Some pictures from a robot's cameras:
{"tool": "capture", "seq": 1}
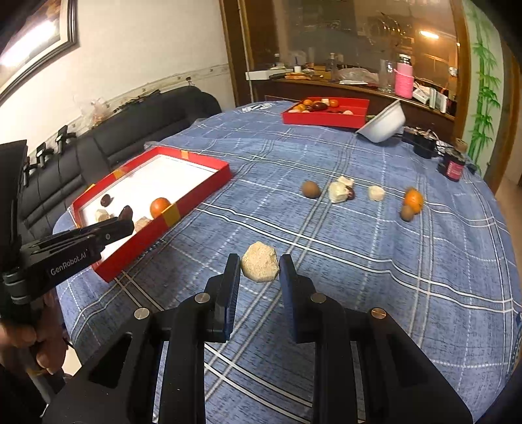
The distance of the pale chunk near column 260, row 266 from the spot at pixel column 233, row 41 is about 161.5 centimeters.
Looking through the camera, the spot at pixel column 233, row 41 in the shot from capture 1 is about 106.8 centimeters away.
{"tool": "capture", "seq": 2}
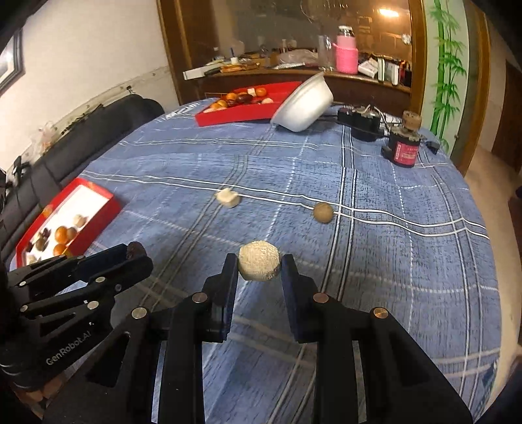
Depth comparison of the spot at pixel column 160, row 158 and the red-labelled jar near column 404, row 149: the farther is the spot at pixel column 160, row 158.
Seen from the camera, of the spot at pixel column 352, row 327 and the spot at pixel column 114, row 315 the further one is the spot at pixel column 114, row 315.
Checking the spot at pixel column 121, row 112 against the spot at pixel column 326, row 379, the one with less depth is the spot at pixel column 326, row 379.
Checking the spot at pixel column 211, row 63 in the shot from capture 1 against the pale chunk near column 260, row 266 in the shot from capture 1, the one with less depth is the pale chunk near column 260, row 266 in the shot from capture 1.
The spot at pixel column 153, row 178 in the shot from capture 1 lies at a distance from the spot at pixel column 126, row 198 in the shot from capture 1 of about 7.3 centimeters.
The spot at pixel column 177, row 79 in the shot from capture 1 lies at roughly 121.2 centimeters from the camera.
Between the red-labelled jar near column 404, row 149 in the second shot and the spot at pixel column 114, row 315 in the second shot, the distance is 43.9 centimeters.
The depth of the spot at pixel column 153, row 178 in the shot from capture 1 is 36.8 centimeters.
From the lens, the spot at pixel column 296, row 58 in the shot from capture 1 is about 88.3 centimeters away.
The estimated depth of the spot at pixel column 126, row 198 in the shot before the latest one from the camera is 32.4 centimeters.
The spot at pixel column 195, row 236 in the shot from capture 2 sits 21.3 centimeters from the camera.
